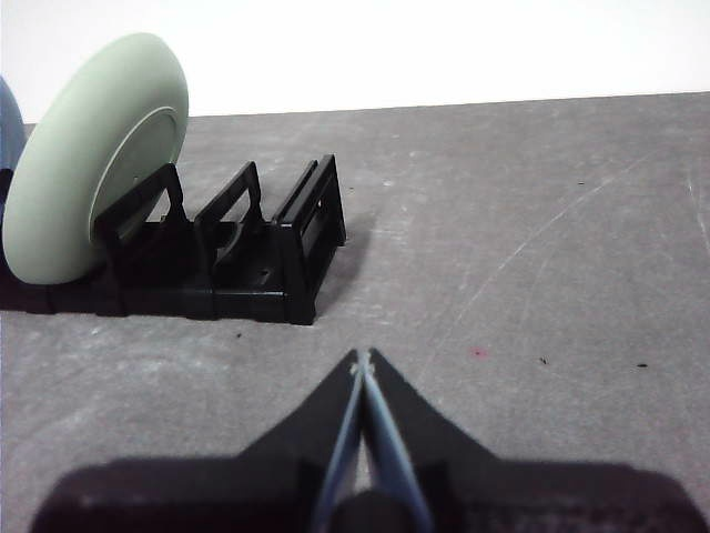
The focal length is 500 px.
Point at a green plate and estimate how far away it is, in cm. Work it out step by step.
Pixel: (94, 156)
Opposite edges: (10, 268), (173, 54)
Size in pixels = sqrt((173 - 10)^2 + (268 - 54)^2) = 269 px
Real size ≈ 17.7 cm
Distance from the camera = focal length * real size / size in pixels = 500 * 17.7 / 269 = 32.9 cm
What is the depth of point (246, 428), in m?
0.274
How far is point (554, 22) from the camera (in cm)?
67.4
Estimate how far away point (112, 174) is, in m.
0.327
